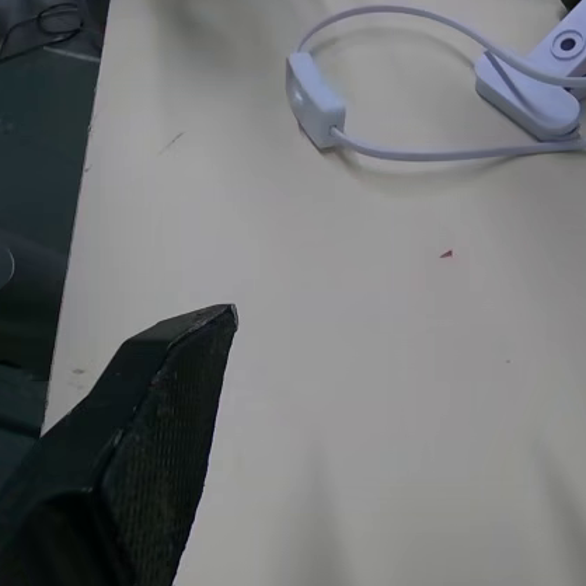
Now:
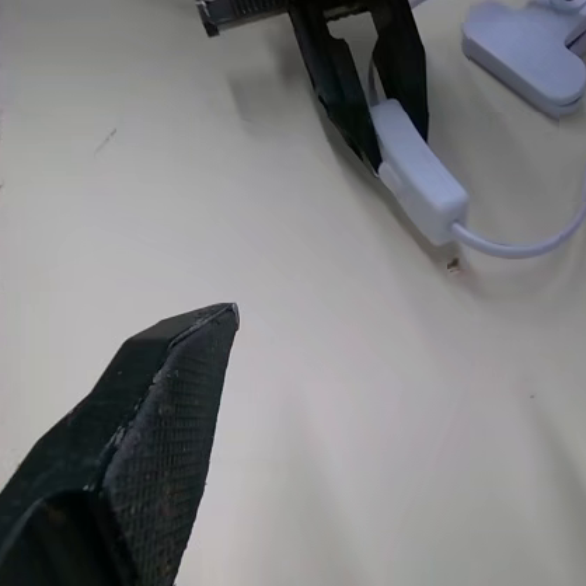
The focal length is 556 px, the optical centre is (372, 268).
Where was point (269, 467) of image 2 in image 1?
[273, 393]
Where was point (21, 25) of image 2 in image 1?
[120, 57]
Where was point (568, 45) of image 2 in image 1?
[567, 88]
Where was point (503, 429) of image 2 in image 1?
[477, 387]
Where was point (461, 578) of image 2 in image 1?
[425, 499]
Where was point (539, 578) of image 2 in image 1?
[494, 507]
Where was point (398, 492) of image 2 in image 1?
[379, 425]
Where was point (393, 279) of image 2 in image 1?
[394, 262]
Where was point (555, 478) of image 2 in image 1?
[518, 430]
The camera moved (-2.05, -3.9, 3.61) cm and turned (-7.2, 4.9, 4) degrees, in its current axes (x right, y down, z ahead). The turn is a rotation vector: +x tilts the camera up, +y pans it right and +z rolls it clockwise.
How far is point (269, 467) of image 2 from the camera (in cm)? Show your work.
In image 1: (273, 393)
Lens distortion: small
Corrected for the turn = (273, 393) rotated by (7.2, -4.9, -4) degrees = (232, 331)
Parallax in y = 331 - 467 = -136 px
Pixels from centre = 331 - 268 = 63 px
Depth = (focal length × move down - pixels from centre × move ahead) / parallax = (556 × (-3.9) - 63 × 3.61) / (-136) = (-2168.4 - 227.43) / (-136) = -2395.83 / (-136) = 17.6 cm
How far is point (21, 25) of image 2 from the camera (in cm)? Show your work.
In image 1: (120, 57)
Lens distortion: too large to triangulate
Estimated depth ≈ 26.2 cm
